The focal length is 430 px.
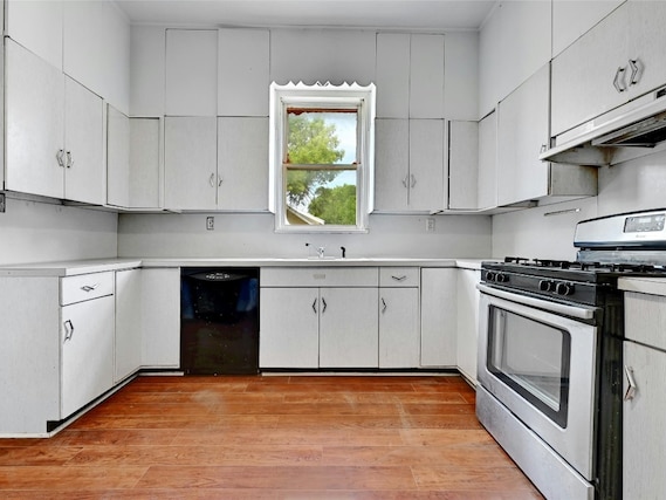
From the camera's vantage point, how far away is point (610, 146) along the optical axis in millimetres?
2208

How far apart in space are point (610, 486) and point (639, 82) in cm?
151

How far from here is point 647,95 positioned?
1.70 meters

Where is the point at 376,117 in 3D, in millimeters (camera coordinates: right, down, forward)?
(352, -1079, 3506)

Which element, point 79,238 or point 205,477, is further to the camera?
point 79,238

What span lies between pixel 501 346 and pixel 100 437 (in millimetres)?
2098

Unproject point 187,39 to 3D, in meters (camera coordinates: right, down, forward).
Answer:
(-1.18, -1.72, 3.48)

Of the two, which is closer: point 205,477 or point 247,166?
point 205,477

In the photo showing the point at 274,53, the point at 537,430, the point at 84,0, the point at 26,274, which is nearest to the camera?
the point at 537,430

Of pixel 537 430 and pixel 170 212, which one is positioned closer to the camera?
pixel 537 430

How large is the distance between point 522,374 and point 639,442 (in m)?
0.64

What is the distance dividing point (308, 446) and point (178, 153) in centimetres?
245

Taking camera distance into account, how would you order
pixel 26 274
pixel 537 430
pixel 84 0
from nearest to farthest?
pixel 537 430, pixel 26 274, pixel 84 0

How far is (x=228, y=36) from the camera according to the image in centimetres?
348

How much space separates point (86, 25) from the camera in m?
2.80

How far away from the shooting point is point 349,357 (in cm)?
319

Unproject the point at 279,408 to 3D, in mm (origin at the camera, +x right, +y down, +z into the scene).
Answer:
(-325, 952, 2577)

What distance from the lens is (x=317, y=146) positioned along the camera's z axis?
3.75 m

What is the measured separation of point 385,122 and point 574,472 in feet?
8.92

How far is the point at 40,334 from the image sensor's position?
2147 mm

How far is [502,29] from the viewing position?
3084 mm

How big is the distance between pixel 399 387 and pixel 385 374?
26 cm

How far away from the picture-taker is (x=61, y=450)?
80.0 inches
